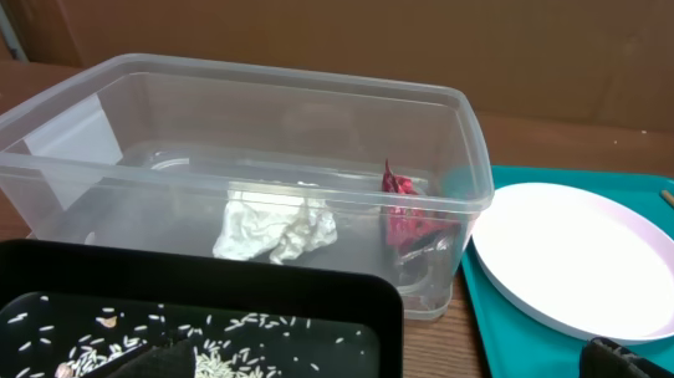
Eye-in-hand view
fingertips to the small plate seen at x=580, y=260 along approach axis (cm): 22.9
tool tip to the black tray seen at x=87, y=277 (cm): 26.5
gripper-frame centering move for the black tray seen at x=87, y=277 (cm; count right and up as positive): [-20.1, -8.5]
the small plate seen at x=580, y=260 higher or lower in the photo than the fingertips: higher
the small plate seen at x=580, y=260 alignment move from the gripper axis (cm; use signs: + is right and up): [+16.8, -12.3]
